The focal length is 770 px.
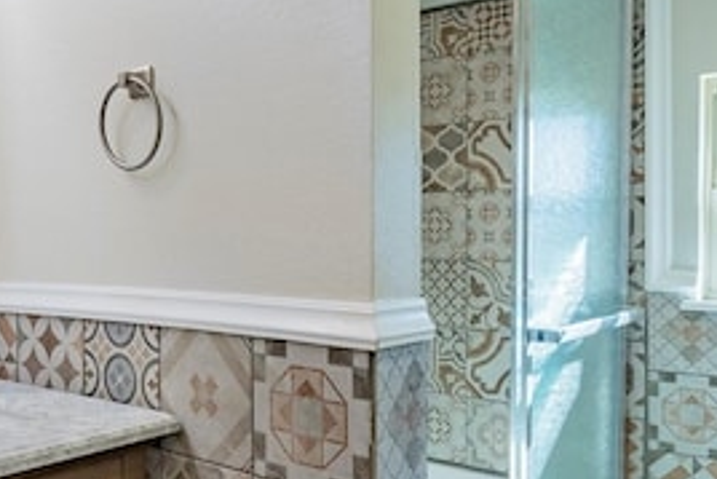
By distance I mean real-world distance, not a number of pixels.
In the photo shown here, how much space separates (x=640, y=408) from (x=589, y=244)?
557mm

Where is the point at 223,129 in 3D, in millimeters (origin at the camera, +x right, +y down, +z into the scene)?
(-223, -177, 1216)

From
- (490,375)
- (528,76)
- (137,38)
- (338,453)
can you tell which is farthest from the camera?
(490,375)

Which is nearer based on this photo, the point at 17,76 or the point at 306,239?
the point at 306,239

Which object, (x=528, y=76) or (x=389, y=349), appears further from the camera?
(x=528, y=76)

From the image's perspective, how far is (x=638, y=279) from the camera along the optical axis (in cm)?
237

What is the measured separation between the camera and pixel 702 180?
2.36 m

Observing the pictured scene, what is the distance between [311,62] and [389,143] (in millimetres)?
165

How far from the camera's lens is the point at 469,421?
238cm

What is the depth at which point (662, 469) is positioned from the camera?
2.34 meters

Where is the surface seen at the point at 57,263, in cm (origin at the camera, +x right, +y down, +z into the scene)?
(-61, 5, 148)

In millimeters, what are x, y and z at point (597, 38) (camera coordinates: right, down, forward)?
(627, -543, 2213)

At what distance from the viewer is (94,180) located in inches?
55.0

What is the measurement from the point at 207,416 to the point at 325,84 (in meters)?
0.56

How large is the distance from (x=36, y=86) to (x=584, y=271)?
1438 mm

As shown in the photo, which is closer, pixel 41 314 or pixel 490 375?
pixel 41 314

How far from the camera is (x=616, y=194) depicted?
233 centimetres

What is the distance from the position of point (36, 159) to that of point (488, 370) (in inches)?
56.8

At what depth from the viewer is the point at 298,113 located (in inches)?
44.8

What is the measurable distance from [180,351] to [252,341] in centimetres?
16

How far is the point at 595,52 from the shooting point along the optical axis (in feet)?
7.20

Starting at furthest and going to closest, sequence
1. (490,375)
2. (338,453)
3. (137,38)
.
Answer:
(490,375)
(137,38)
(338,453)

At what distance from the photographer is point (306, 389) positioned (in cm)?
112
